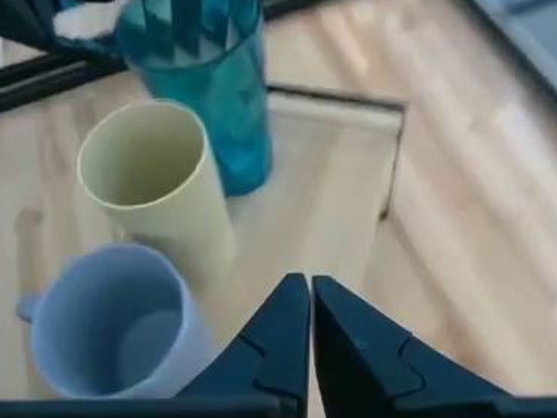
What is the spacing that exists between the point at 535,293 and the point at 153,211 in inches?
15.76

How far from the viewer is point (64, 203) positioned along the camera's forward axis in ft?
2.002

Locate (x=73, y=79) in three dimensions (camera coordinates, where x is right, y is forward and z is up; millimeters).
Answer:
(-300, 710, 189)

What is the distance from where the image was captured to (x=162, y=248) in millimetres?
303

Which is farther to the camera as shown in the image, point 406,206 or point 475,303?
point 406,206

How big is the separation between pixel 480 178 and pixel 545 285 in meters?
0.138

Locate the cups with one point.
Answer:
(159, 185)

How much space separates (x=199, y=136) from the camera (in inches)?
11.56

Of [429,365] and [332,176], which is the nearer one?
[429,365]

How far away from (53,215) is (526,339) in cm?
54.8

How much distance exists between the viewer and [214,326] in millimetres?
354

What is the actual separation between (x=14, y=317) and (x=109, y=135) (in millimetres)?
347

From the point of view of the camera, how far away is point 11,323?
1.751ft

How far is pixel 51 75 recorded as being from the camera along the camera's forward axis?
2.345ft

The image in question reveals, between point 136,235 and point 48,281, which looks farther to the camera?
point 48,281

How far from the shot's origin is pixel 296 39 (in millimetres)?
714

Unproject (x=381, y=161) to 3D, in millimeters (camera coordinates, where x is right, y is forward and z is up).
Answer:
(86, 412, 40)

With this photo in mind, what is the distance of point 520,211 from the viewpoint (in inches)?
20.93
